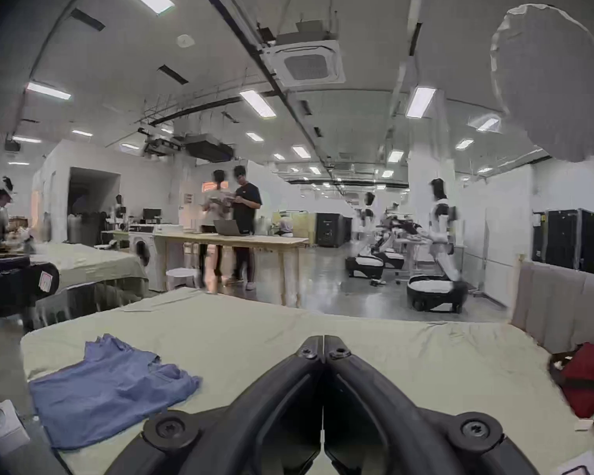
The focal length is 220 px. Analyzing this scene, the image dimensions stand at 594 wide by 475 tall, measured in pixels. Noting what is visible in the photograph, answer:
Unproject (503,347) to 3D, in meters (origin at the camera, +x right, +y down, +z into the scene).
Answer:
(0.815, 0.443, 0.547)

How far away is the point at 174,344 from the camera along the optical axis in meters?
0.68

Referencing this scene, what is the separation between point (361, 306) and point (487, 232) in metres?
2.18

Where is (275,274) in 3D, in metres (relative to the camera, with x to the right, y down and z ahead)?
(-0.410, 0.685, 4.124)

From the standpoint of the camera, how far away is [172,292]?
1254 mm

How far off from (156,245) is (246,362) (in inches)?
94.49

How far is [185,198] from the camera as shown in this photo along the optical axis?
24.200 ft

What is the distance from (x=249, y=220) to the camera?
2.90 m

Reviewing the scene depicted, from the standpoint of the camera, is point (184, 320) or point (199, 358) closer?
point (199, 358)

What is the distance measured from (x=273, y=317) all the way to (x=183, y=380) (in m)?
0.58

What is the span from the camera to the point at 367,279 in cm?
373.2

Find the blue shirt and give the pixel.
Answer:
[111, 391]

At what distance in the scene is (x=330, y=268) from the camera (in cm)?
469.6

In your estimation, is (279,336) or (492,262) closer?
(279,336)

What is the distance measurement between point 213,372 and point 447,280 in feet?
8.42

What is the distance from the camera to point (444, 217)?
2025mm

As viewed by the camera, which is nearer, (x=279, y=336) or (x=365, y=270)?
(x=279, y=336)

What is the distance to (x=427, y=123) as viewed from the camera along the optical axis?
4.95 m
